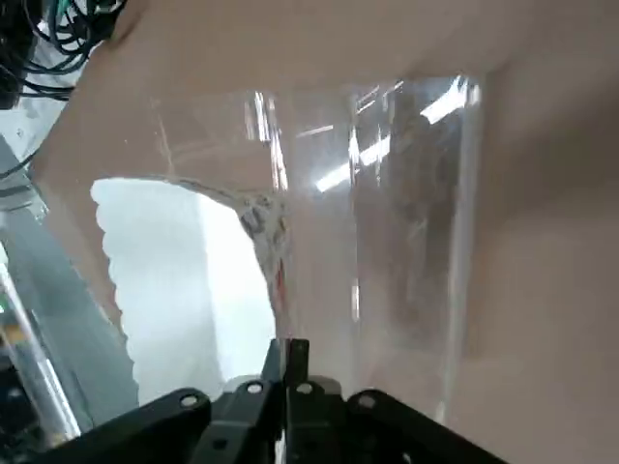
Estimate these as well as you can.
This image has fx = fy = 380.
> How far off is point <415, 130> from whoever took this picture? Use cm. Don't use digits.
twenty-eight centimetres
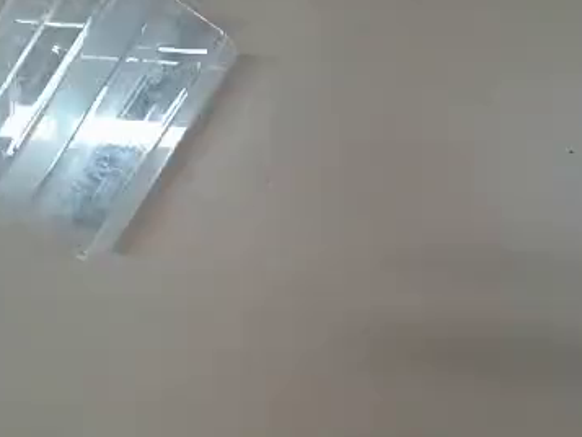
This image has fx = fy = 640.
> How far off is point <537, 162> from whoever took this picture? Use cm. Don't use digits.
sixty-two centimetres
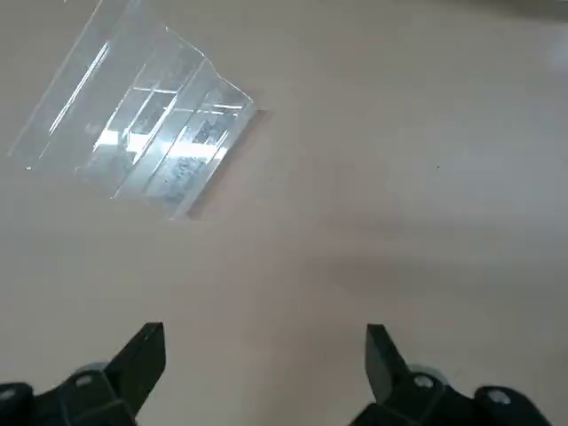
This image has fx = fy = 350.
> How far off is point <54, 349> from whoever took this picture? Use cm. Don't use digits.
sixty-six centimetres
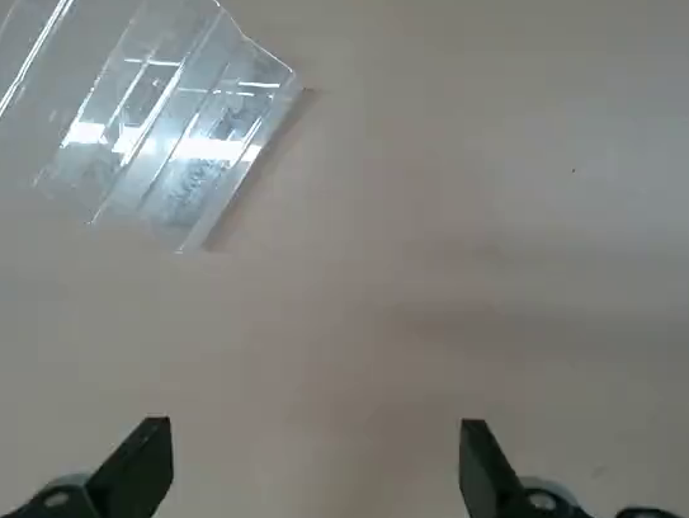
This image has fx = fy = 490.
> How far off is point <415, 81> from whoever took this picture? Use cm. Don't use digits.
fifty-nine centimetres
